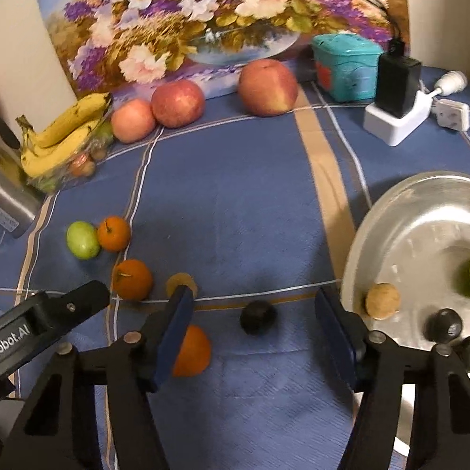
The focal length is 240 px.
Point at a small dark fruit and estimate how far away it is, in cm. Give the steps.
Location: (257, 317)
Edge pixels: (242, 329), (273, 304)
Size in the image = √((273 - 242)² + (329 - 304)²) = 40 px
Physical size ≈ 2.6 cm
Depth = focal length × physical size / size in the image = 240 × 2.6 / 40 = 15.6 cm
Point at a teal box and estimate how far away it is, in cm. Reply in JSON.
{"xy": [346, 65], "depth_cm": 23.2}
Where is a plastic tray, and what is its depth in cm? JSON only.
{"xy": [62, 177], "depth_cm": 30.5}
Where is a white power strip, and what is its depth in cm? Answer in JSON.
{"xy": [391, 125], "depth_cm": 21.5}
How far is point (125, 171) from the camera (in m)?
0.293
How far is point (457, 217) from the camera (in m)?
0.166
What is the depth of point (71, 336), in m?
0.185
